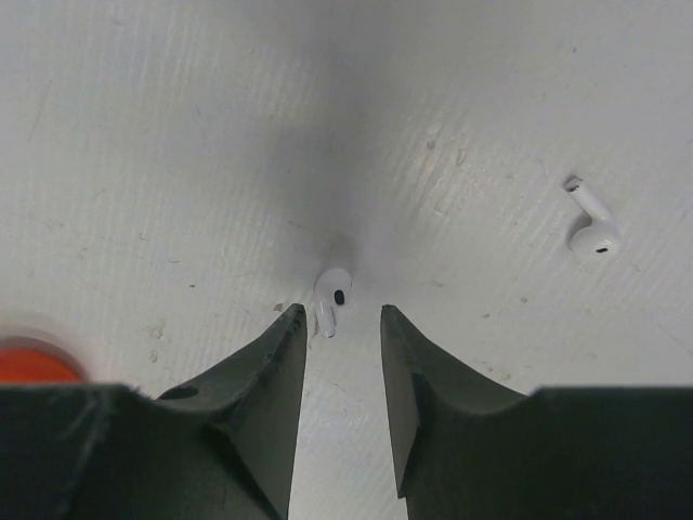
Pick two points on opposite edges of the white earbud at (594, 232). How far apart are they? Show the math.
True span ≈ 2.5 cm
Opposite edges: (591, 189), (596, 257)
Span in pixels = √((596 - 591)² + (257 - 189)²) = 68 px
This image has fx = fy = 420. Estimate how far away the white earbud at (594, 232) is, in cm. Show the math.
Depth = focal length × true span / span in pixels = 420 × 2.5 / 68 = 15.4 cm
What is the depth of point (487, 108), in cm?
14.3
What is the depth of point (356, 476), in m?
0.214
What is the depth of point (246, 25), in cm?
13.1
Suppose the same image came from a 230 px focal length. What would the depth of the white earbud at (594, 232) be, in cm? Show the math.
Depth = focal length × true span / span in pixels = 230 × 2.5 / 68 = 8.5 cm
